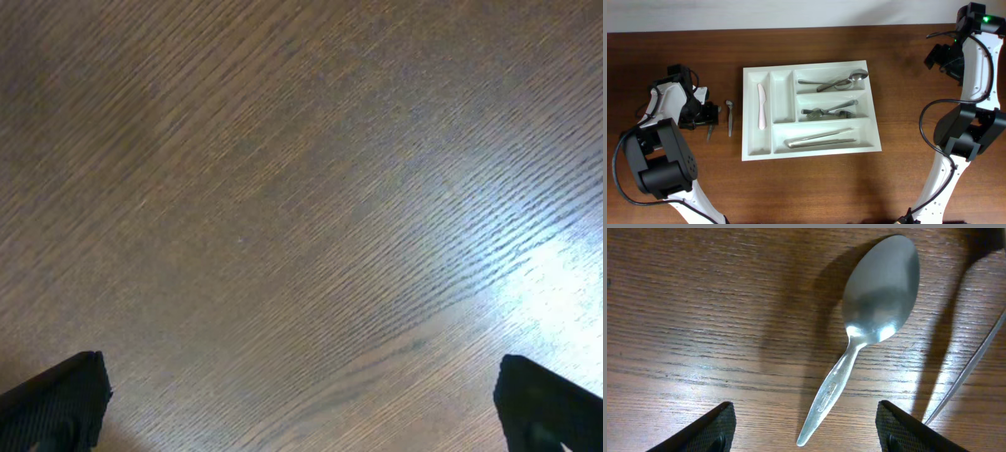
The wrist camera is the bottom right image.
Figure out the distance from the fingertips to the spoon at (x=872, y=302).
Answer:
~5.9 cm
